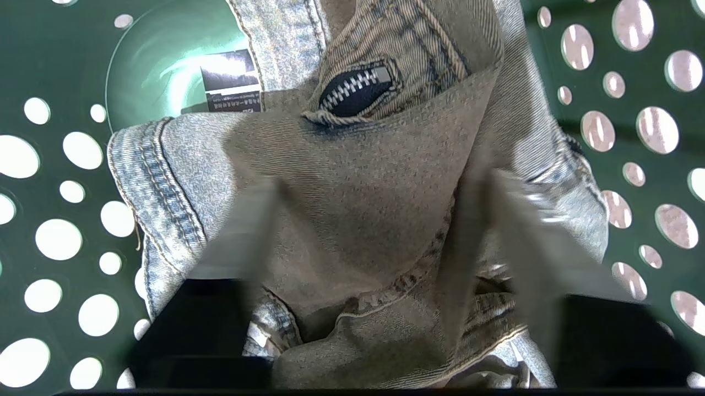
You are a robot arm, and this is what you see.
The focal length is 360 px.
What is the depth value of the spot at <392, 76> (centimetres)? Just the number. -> 15.0
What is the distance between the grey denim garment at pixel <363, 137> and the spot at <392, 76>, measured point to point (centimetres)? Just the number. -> 3.1
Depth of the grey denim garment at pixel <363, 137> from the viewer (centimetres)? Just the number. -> 14.2
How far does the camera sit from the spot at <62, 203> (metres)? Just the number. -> 0.163
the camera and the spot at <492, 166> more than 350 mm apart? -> nope
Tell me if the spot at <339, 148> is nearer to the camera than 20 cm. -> yep
